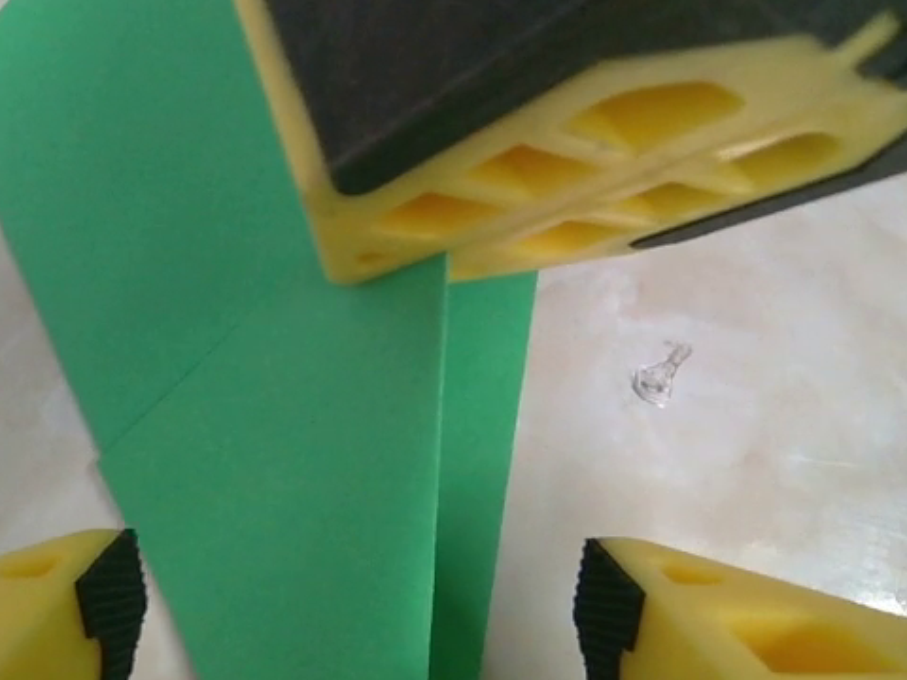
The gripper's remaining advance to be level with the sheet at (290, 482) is 0.014 m.
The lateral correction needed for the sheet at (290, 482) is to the left.
